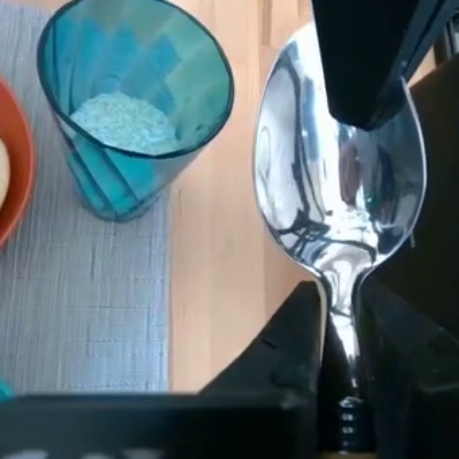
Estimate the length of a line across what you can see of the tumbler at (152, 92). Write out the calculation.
True size ≈ 9.0 cm
Endpoints: (58, 123), (230, 67)
Size in the image = √((230 - 58)² + (123 - 67)²) = 181 px
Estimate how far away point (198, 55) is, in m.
0.24
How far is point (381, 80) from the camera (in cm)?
9.3
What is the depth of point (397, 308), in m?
0.09
